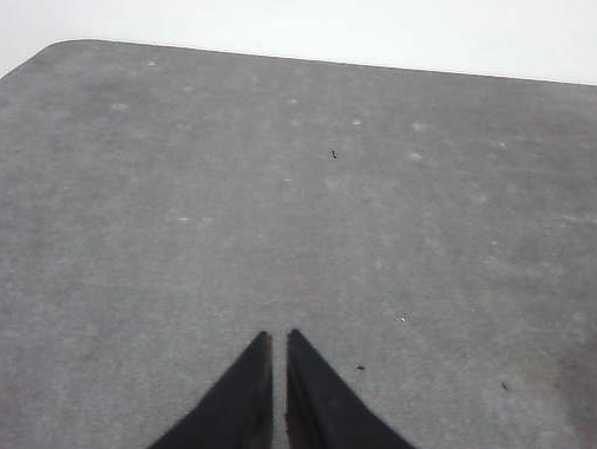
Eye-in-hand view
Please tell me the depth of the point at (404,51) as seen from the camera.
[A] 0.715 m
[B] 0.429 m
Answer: [A] 0.715 m
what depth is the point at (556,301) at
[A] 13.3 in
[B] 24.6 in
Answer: [A] 13.3 in
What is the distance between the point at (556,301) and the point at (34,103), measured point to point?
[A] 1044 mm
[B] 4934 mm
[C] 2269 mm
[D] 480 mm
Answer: [D] 480 mm
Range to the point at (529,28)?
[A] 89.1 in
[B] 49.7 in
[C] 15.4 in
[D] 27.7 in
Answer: [D] 27.7 in
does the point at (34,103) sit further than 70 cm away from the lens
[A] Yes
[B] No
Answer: [B] No
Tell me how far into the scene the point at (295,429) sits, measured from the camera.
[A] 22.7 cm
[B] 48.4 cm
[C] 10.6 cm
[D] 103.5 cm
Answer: [C] 10.6 cm
